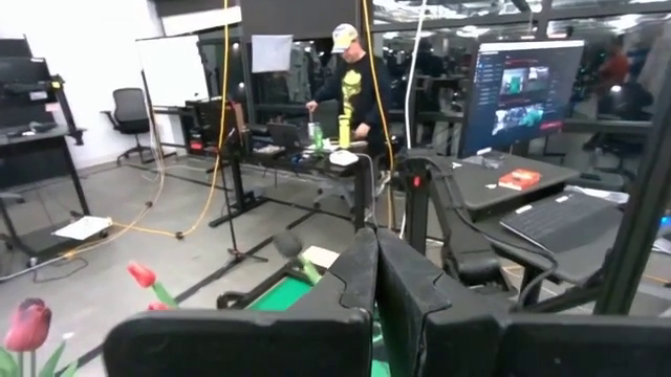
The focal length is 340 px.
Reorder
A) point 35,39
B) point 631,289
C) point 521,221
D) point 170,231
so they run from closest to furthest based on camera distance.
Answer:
1. point 631,289
2. point 521,221
3. point 170,231
4. point 35,39

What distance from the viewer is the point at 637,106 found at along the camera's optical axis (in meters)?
2.55

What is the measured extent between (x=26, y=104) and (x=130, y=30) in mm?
2848

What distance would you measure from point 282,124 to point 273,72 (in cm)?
128.7

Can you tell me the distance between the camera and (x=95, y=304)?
7.073 ft

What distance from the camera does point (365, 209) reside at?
102.84 inches

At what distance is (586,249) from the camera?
0.92 m

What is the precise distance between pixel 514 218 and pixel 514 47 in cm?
52.4

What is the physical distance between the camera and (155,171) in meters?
4.60

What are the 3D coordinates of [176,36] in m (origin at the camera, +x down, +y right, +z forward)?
(-1.903, -1.979, 4.105)

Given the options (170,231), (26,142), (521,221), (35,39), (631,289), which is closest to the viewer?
(631,289)

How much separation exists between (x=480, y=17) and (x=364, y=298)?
11.346 feet

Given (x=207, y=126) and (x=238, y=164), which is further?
(x=238, y=164)

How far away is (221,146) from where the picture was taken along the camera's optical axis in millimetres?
2458

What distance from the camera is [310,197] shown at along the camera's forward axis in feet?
11.93

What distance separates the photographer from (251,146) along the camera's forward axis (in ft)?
8.48

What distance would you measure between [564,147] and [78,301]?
3988 millimetres

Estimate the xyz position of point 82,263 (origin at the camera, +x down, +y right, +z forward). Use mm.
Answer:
(553, -1980, 2589)

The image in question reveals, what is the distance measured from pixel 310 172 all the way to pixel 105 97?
3.99m

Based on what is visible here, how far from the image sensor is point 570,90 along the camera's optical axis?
1.27 m

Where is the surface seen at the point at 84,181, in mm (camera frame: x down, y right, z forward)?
(-128, -3218, 4245)

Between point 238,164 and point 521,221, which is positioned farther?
point 238,164

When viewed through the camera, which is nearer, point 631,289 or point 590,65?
point 631,289
